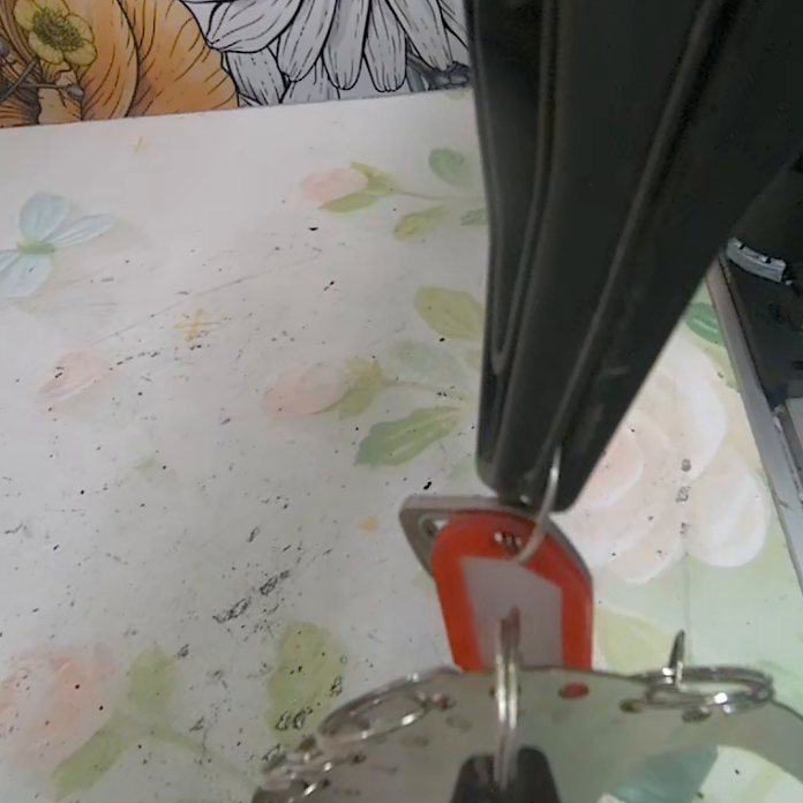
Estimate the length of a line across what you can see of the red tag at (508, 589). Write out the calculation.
Actual span ≈ 2.0 cm
Edges: (437, 591), (590, 588)
Span in the image = √((590 - 437)² + (591 - 588)²) = 153 px
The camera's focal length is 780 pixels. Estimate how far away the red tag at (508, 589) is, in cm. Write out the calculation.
Depth = focal length × actual span / span in the image = 780 × 2.0 / 153 = 10.2 cm
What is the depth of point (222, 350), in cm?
41.7
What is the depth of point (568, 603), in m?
0.10
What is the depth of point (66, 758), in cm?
27.1
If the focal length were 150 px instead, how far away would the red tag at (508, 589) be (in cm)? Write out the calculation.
Depth = focal length × actual span / span in the image = 150 × 2.0 / 153 = 2.0 cm
